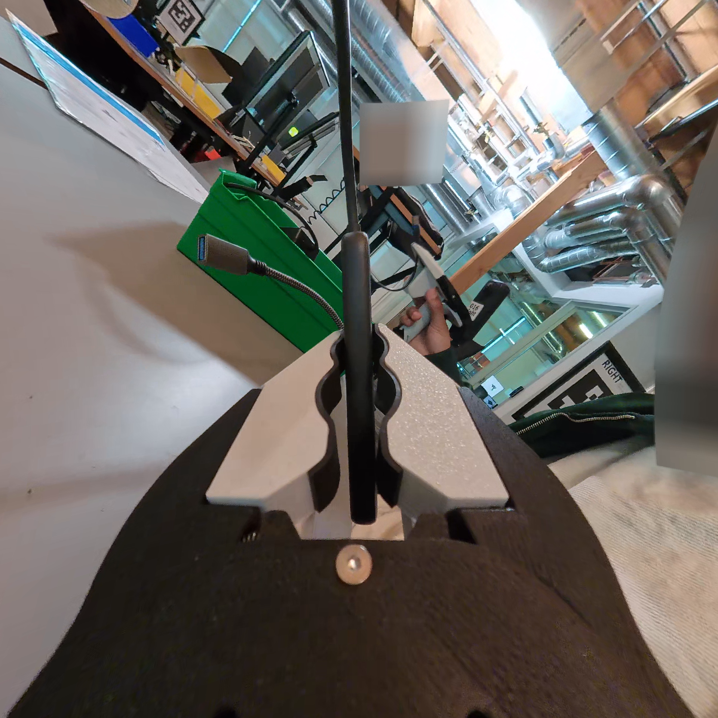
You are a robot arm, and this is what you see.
more remote of the surface at (289, 562) and the green bin @ (263, 294): The green bin @ (263, 294)
which farther the surface at (156, 88) or the flat black hub @ (359, 407): The surface at (156, 88)
point-to-point distance the flat black hub @ (359, 407)–the grey table @ (97, 350): 168mm
camera-to-grey table @ (97, 350) distance: 178mm
the surface at (465, 493)-the surface at (215, 153) closer to camera: The surface at (465, 493)
est. distance the surface at (564, 303) to the green bin @ (263, 294): 4547mm
the surface at (564, 303) z-depth: 3913mm
the surface at (637, 174) range from camera: 2154mm
